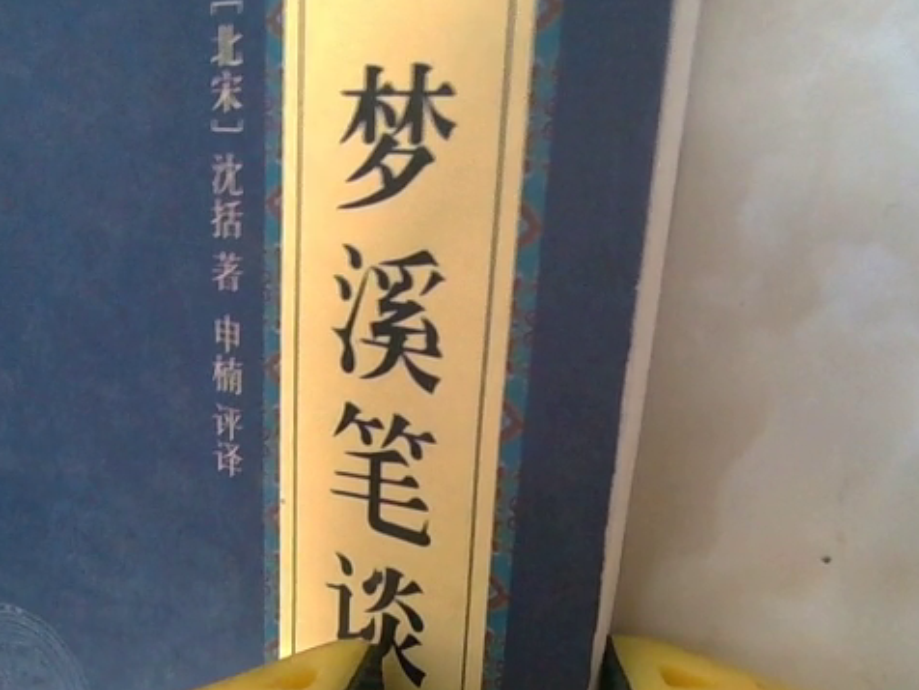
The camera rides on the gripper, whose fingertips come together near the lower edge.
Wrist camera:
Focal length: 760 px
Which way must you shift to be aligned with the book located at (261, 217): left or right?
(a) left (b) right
a
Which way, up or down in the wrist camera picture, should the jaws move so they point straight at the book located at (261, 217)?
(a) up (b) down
a
